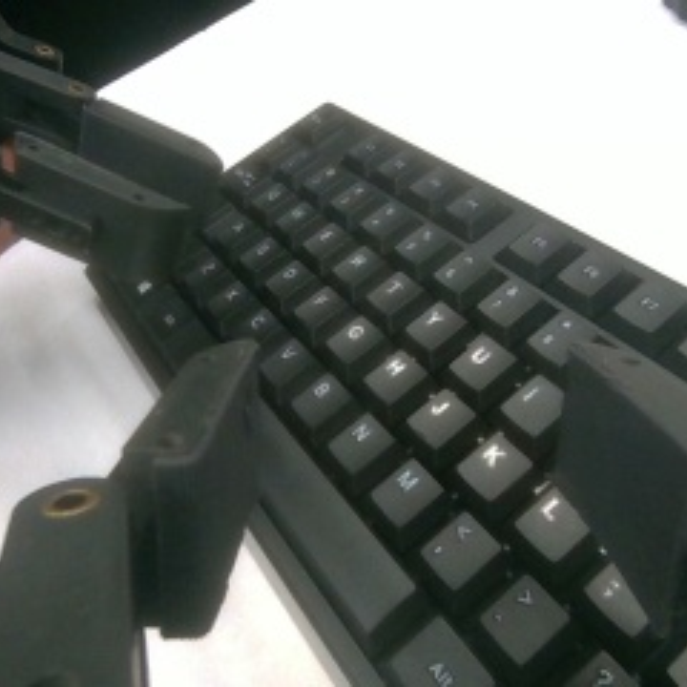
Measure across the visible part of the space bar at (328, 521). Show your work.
Actual span ≈ 1.7 cm
Opposite edges: (293, 547), (349, 507)
Span in the image = √((349 − 293)² + (547 − 507)²) = 69 px
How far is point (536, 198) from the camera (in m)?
0.231
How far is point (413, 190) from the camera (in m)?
0.215
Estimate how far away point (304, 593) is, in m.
0.145
